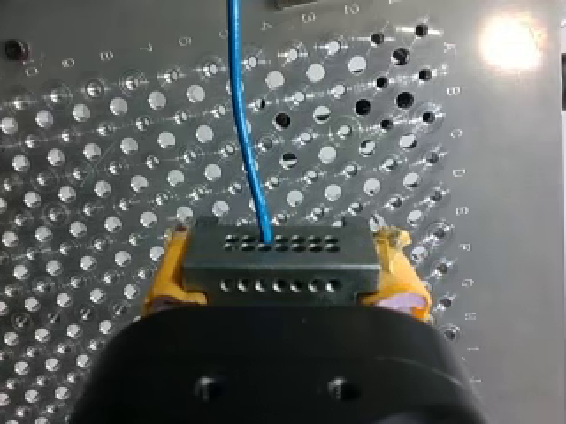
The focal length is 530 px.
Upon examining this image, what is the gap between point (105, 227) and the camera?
0.291 meters

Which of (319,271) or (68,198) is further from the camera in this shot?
(68,198)

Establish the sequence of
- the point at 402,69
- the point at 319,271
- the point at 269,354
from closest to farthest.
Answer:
the point at 269,354, the point at 319,271, the point at 402,69

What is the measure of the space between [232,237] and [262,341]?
4.5 cm

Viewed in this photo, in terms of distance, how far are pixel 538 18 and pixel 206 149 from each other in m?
0.172

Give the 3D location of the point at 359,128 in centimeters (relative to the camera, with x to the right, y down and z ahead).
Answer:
(3.9, -4.3, 27.2)

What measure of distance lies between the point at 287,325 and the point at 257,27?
8.15 inches

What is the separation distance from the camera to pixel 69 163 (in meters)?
0.282

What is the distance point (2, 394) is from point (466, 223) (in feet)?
0.965

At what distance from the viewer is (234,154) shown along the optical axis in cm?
27.7

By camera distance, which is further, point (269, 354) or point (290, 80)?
point (290, 80)

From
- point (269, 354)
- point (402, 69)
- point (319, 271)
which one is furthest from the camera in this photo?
point (402, 69)

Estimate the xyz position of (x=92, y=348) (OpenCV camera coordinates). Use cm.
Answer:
(-11.2, 8.1, 31.2)

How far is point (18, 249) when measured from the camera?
29.8 centimetres

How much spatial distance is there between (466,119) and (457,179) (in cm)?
3.1

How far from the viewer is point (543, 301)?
297 mm

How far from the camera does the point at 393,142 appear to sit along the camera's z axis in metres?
0.275

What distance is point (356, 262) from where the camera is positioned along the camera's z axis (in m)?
0.114

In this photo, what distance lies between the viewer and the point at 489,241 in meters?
0.289

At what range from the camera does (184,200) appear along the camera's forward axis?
0.933 ft

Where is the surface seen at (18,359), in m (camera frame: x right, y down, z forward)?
(-0.158, 0.088, 0.317)

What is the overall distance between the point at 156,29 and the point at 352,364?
22.9cm
